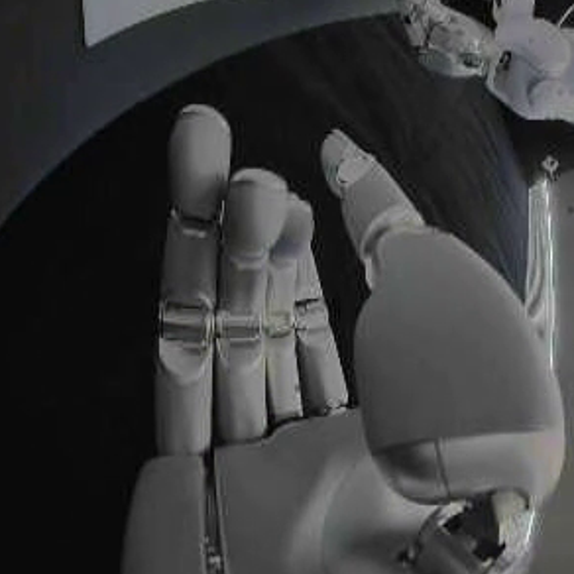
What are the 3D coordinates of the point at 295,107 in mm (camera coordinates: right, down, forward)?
(13, -460, 775)

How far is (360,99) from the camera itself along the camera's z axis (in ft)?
3.007

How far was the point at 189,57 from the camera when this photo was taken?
238 mm

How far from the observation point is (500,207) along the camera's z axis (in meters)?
1.674

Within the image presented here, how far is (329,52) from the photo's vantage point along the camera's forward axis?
2.764 feet

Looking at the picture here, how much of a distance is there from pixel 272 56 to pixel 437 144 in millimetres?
985

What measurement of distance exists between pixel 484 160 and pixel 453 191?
0.734m

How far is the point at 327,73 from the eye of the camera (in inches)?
32.88

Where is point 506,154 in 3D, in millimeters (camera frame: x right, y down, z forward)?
(2167, -1069, 1897)

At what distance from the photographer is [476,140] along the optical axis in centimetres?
149.5

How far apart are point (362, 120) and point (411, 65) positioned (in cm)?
59.8

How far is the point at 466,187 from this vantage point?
1347 millimetres

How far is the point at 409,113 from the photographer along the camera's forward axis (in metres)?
1.077

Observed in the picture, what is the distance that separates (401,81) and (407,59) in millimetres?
183

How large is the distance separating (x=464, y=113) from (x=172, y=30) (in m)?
2.005

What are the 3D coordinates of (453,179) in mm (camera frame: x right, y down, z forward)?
(938, -493, 1257)

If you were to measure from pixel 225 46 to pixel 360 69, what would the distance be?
90.4 cm

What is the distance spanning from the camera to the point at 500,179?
5.683ft
